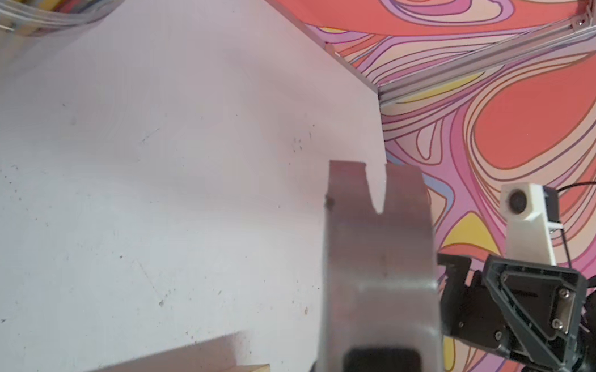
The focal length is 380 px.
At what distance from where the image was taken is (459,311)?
32.9 cm

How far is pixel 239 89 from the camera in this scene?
17.60 inches

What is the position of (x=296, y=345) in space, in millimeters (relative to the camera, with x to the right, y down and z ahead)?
(3, 164, 437)

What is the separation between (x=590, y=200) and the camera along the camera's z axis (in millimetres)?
596

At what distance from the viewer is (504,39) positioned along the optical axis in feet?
2.244

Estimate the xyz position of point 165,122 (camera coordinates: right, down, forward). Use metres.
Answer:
(-0.111, -0.054, 0.360)

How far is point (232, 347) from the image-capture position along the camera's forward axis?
0.369 meters

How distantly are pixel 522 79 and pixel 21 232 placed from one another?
30.68 inches

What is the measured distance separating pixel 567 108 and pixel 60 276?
0.770 meters

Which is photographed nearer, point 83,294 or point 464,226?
point 83,294

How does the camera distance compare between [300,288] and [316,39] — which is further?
[316,39]

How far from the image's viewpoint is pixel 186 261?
0.348m

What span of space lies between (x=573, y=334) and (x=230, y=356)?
0.282 m

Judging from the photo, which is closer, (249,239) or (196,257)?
(196,257)

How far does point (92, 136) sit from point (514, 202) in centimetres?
35.3

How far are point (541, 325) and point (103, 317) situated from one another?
0.993 ft

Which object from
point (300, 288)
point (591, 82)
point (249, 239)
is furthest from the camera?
point (591, 82)

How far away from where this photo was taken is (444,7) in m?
0.605

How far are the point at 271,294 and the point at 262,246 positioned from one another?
4.9 cm

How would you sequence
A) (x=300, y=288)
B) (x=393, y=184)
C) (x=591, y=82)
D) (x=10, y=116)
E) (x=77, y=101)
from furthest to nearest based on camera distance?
1. (x=591, y=82)
2. (x=300, y=288)
3. (x=77, y=101)
4. (x=10, y=116)
5. (x=393, y=184)

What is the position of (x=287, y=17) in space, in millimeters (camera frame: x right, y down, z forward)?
(-12, -244, 586)

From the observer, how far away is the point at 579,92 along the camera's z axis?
624 millimetres

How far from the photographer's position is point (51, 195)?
0.281 metres
